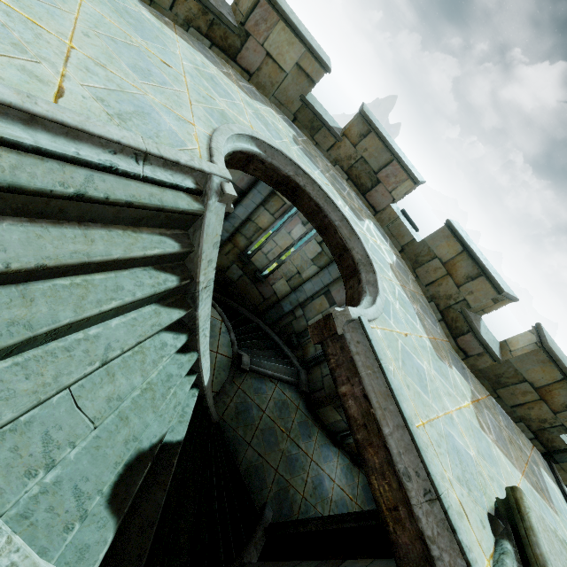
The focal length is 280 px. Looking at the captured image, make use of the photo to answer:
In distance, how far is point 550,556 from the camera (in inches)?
110

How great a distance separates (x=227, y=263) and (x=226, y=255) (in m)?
0.34

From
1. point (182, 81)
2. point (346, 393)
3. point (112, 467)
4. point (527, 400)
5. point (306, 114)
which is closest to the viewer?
point (112, 467)

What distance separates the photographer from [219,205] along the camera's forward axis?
119 inches

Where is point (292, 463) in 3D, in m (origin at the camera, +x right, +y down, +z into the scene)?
(0.23, 4.54, 7.14)

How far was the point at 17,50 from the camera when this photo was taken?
207 cm

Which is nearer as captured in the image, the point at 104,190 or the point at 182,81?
the point at 104,190

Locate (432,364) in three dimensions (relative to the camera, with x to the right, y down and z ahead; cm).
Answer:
(247, 134, 470)

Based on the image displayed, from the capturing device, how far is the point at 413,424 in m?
2.94

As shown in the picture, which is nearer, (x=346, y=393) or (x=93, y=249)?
(x=93, y=249)

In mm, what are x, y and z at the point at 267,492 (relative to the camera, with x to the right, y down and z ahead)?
(-345, 4637, 6301)

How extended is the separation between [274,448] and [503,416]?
5.17 m

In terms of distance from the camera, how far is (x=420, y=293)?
6.93 meters

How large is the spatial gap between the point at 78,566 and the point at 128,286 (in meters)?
2.17

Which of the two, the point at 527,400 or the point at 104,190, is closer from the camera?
the point at 104,190

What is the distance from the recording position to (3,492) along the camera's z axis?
1.76 metres

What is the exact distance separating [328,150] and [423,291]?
4.59 metres

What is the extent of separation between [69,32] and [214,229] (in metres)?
2.22

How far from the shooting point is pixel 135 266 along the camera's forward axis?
102 inches

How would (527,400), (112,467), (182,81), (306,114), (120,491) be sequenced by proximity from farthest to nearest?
(306,114)
(527,400)
(182,81)
(120,491)
(112,467)

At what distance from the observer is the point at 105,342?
238 cm

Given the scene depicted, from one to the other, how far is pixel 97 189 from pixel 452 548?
4.12 meters

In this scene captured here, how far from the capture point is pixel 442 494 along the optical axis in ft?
8.55
